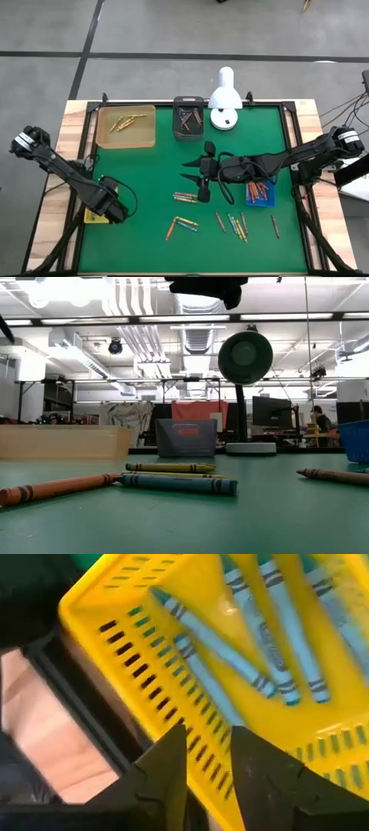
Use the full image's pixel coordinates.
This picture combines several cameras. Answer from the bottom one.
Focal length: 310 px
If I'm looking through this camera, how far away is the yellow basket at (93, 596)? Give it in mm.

145mm

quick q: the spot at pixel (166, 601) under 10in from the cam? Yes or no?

yes

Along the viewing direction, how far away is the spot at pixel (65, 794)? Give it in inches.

12.5in

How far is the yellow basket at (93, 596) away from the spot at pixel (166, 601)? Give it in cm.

4.5cm

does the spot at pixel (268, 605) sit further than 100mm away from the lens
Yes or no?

yes

